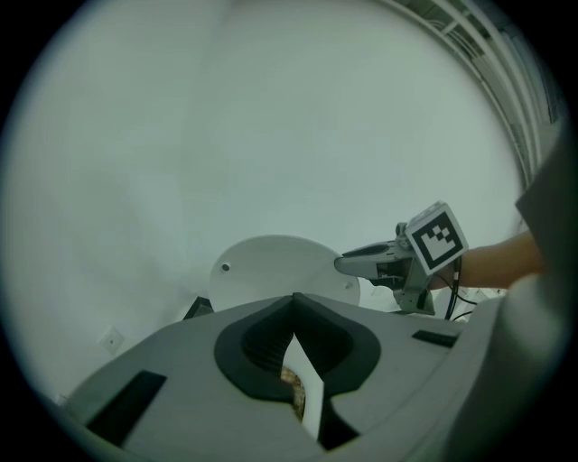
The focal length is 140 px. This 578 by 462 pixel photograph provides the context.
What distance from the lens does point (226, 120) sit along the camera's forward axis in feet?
1.469

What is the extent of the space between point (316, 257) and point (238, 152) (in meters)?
0.528

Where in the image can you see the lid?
(271, 271)

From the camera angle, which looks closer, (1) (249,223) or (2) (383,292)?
(1) (249,223)

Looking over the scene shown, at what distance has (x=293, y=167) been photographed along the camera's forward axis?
1.713 feet

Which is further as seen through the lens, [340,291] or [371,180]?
[371,180]

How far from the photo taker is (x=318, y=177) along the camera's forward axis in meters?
0.534

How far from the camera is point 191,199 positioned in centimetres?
56.4

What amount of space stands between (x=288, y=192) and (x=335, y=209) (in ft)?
0.715

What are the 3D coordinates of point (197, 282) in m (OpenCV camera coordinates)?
(-0.601, 0.342, 0.744)

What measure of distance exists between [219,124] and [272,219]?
48.5cm

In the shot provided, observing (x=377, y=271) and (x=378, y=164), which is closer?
(x=377, y=271)

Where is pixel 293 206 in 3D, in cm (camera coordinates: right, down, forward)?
(1.4, -10.3, 57.7)

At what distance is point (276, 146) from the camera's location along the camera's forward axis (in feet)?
1.619

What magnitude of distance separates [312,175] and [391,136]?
16.40 inches

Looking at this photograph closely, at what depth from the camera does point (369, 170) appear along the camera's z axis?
20.23 inches

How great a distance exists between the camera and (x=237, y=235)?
628 mm

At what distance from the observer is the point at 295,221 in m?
0.600
